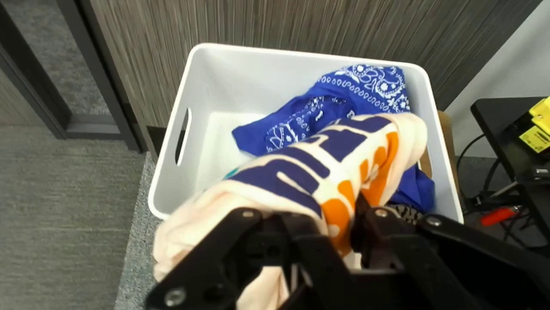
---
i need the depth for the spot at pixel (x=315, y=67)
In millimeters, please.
~528 millimeters
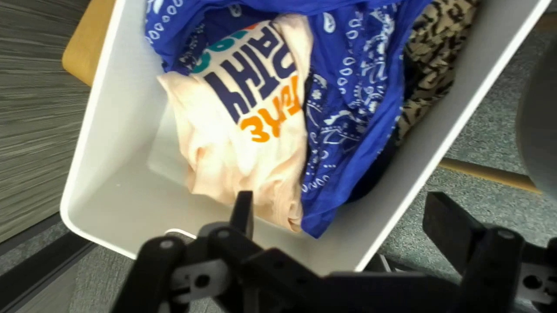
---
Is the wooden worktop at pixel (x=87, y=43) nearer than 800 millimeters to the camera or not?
yes
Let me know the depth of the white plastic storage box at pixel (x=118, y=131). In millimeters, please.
~329 millimeters
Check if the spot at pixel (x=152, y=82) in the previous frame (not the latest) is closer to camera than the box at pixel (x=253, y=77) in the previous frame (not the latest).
no
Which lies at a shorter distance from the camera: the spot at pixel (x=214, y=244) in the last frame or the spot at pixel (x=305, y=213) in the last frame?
the spot at pixel (x=214, y=244) in the last frame
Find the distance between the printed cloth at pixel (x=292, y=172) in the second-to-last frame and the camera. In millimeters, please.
~136 millimeters
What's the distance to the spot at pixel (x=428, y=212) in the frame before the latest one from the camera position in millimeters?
~437 millimeters
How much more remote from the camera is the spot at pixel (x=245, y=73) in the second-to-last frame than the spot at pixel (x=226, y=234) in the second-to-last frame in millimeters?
~439 millimeters
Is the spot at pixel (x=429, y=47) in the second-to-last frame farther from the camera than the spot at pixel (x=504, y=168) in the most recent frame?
no
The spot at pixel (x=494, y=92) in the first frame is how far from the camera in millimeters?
~1052 millimeters
